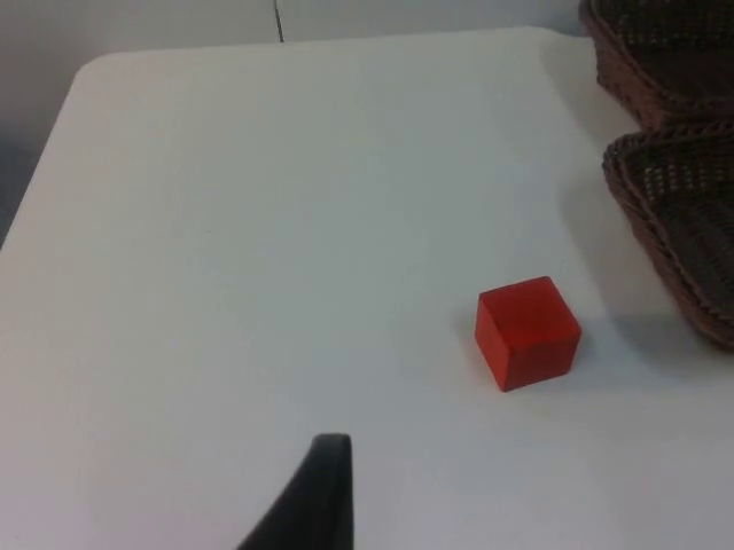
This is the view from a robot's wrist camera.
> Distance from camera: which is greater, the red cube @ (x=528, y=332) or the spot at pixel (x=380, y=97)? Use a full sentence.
Depth comparison of the red cube @ (x=528, y=332) and the spot at pixel (x=380, y=97): the farther is the spot at pixel (x=380, y=97).
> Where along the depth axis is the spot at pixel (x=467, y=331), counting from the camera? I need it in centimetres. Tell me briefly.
The spot at pixel (x=467, y=331) sits 49.8 cm from the camera.
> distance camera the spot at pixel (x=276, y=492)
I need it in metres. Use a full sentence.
The z-distance from the camera to the spot at pixel (x=276, y=492) is 0.429 m.
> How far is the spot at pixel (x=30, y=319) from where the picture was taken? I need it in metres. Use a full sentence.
Along the camera's viewing axis, the spot at pixel (x=30, y=319) is 0.528 m out.
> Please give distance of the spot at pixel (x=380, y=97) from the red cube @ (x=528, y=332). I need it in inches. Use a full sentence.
The distance of the spot at pixel (x=380, y=97) from the red cube @ (x=528, y=332) is about 13.3 in.
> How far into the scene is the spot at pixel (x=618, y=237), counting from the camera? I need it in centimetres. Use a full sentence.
In this image, the depth of the spot at pixel (x=618, y=237) is roughly 54.7 cm.
